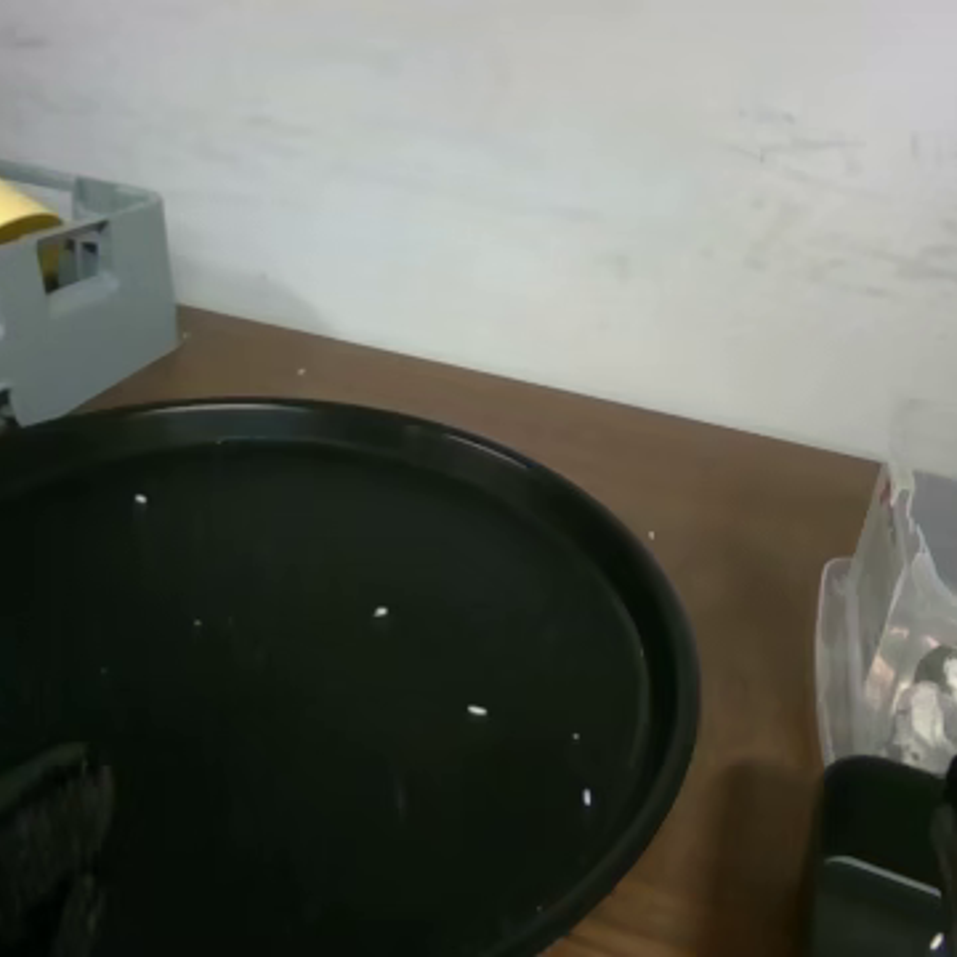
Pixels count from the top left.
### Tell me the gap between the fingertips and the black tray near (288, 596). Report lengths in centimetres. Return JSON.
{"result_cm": 30.7}

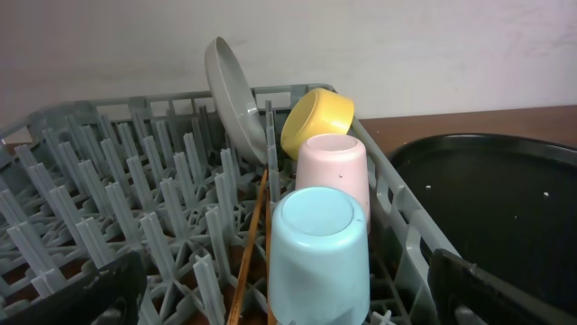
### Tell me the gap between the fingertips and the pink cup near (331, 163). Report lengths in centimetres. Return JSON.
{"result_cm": 14.3}

